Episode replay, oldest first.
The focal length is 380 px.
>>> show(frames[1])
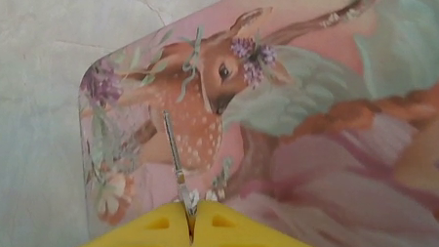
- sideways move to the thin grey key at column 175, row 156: Left 0.5 cm
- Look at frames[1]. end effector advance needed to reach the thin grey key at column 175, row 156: 3.2 cm
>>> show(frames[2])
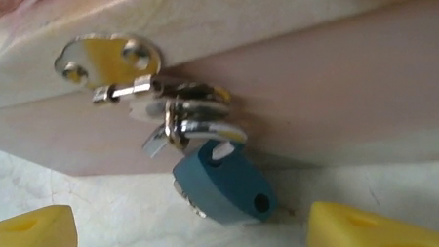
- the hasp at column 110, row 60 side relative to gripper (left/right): Left
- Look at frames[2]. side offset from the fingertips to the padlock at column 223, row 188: Right 0.8 cm
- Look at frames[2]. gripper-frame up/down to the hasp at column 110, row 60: Up 4.4 cm
